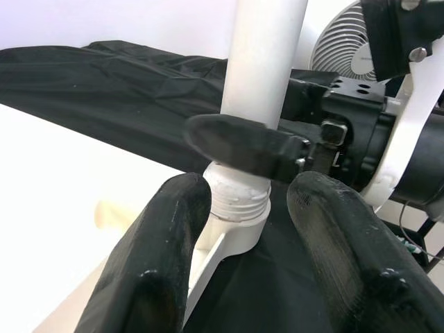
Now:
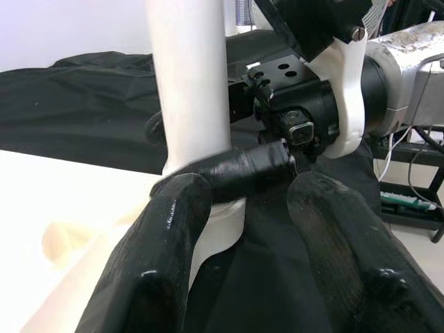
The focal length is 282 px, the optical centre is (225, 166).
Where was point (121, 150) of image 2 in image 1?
[149, 146]
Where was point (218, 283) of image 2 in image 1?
[229, 287]
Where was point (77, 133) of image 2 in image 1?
[108, 121]
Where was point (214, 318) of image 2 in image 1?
[224, 317]
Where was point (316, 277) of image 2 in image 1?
on the gripper
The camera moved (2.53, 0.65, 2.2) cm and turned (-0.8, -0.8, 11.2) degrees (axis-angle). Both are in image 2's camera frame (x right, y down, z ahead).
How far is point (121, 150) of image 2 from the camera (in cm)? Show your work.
Match in image 1: (149, 146)
Lens distortion: small
With the camera's turn undone = (149, 146) rotated by (0.8, 0.8, -11.2) degrees = (150, 157)
Disparity in x = 150 - 121 = 29 px
Pixels from centre = 150 - 225 = -75 px
Depth = (focal length · move right - pixels from centre · move ahead) / disparity = (282 · 2.53 - (-75) · 2.2) / 29 = (713.46 - (-165)) / 29 = 878.46 / 29 = 30.3 cm
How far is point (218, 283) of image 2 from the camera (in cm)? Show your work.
Match in image 1: (229, 287)
Lens distortion: small
With the camera's turn undone = (229, 287) rotated by (0.8, 0.8, -11.2) degrees = (256, 279)
Disparity in x = 256 - 218 = 38 px
Pixels from centre = 256 - 225 = 31 px
Depth = (focal length · move right - pixels from centre · move ahead) / disparity = (282 · 2.53 - 31 · 2.2) / 38 = (713.46 - 68.2) / 38 = 645.26 / 38 = 17.0 cm
